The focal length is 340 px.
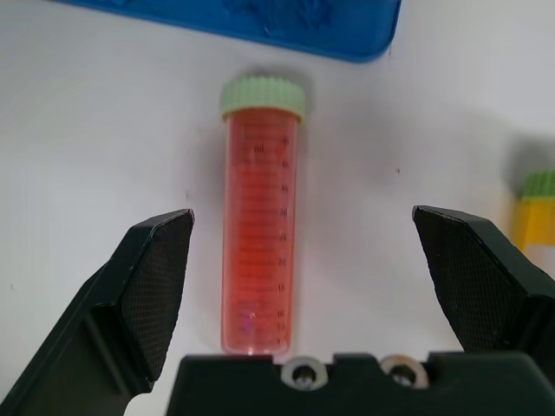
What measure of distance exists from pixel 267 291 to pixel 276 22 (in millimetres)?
116

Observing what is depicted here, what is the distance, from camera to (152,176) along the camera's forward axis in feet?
0.503

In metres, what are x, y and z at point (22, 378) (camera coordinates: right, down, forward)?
(-0.039, 0.026, 0.052)

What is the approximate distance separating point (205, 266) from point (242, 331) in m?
0.035

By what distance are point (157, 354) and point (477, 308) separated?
0.230 ft

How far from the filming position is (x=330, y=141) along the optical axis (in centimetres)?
15.4

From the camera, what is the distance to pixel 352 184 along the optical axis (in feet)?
0.500

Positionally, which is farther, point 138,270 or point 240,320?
point 240,320

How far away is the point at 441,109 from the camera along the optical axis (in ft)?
0.507

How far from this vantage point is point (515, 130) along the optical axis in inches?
6.07

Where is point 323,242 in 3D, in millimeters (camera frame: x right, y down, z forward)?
(21, 15, 151)

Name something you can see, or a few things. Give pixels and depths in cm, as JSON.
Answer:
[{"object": "red test tube", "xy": [260, 234], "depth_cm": 13.1}, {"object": "yellow test tube", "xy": [538, 217], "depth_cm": 14.2}]

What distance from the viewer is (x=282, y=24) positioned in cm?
15.1

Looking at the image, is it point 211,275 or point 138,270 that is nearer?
point 138,270

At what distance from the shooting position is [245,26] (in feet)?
0.502

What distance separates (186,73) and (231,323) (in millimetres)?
112

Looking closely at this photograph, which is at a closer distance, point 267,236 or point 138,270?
point 138,270

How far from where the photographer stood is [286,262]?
0.133 meters
